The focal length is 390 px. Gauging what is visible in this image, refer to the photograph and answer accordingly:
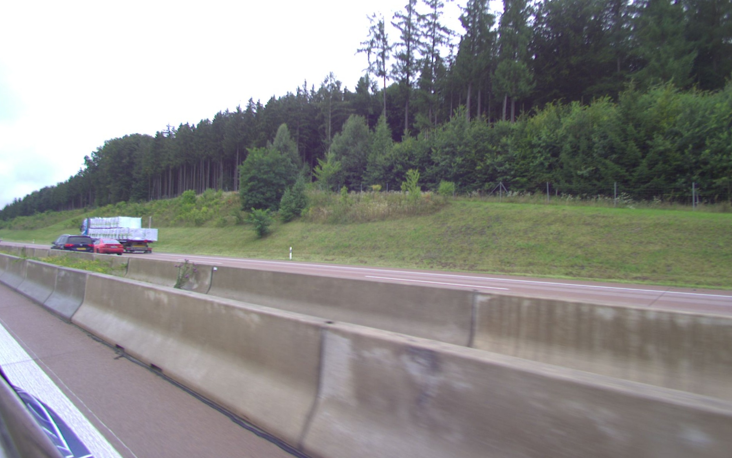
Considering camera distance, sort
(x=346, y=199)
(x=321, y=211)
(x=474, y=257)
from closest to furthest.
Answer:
(x=474, y=257) → (x=346, y=199) → (x=321, y=211)

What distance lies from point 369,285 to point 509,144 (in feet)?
109

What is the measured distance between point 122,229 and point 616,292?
143 feet

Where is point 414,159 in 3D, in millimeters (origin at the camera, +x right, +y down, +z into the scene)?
(5999, -8398, 48639)

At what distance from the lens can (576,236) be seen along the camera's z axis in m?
25.0

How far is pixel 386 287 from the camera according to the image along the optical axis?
1212 cm

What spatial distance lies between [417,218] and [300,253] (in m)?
11.6

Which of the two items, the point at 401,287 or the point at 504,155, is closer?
the point at 401,287

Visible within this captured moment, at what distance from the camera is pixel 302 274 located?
54.8ft

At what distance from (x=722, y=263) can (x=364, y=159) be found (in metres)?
44.7

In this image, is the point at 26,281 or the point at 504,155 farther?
the point at 504,155

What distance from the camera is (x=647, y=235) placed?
74.1 feet

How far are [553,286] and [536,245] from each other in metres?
12.9

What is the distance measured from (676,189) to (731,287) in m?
19.0

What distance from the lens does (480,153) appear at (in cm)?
4192

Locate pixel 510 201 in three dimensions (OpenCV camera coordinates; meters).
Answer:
(13.24, -2.50, 36.03)

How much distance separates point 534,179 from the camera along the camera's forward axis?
37041 millimetres

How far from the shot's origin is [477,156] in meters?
41.4

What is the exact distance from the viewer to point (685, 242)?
20.9 metres

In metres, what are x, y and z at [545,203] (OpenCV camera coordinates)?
(15.34, -2.10, 33.62)

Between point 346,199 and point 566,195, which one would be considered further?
point 346,199

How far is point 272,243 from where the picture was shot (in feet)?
143

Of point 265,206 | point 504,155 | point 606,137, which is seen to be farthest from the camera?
point 265,206
